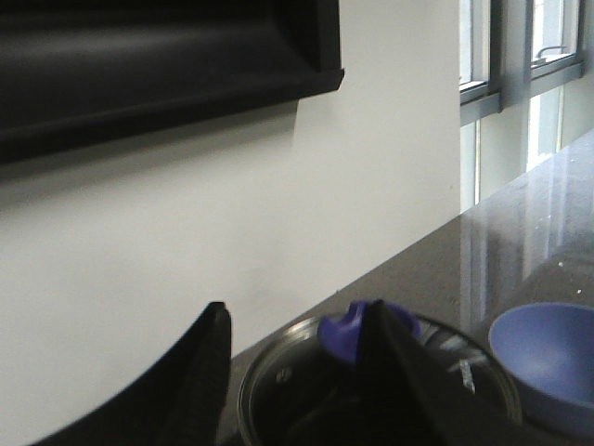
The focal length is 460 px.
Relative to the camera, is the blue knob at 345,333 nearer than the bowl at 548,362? yes
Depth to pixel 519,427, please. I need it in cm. 7
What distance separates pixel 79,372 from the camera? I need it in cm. 43
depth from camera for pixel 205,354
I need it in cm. 8
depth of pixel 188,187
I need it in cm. 47
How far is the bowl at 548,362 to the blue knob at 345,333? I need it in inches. 12
